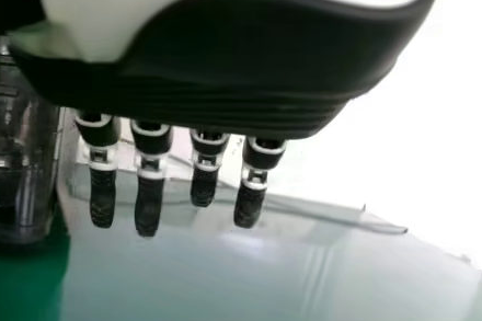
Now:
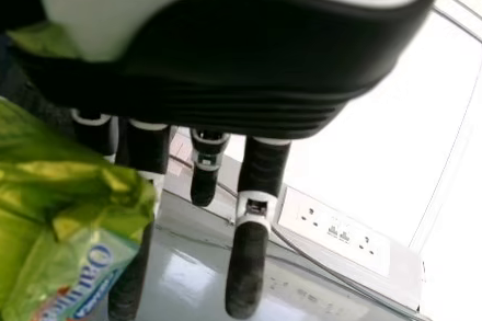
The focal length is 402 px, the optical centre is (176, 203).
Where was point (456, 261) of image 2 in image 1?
[387, 164]
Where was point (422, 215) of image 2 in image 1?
[344, 128]
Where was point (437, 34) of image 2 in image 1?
out of view
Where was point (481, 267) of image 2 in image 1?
[413, 164]
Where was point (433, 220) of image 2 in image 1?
[356, 131]
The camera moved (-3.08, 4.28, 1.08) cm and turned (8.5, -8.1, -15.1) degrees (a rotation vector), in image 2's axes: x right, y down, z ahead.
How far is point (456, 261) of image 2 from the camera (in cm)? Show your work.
Match in image 1: (387, 164)
Lens distortion: too large to triangulate
Depth by eye ≈ 72.8 cm
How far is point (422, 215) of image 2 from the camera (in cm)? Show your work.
Match in image 1: (344, 128)
Lens distortion: too large to triangulate
Depth by eye ≈ 73.5 cm
